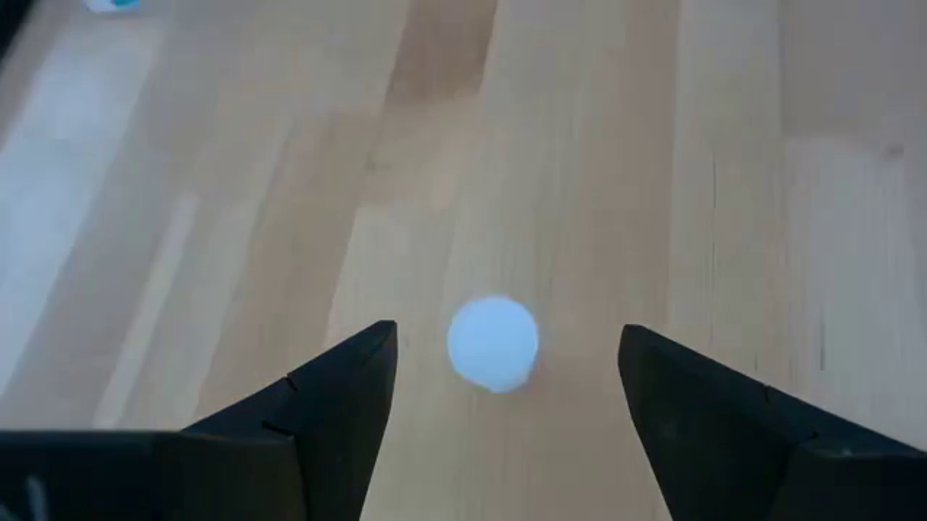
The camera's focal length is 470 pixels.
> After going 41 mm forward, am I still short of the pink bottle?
No.
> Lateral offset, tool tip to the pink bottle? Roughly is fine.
Left 3 mm.
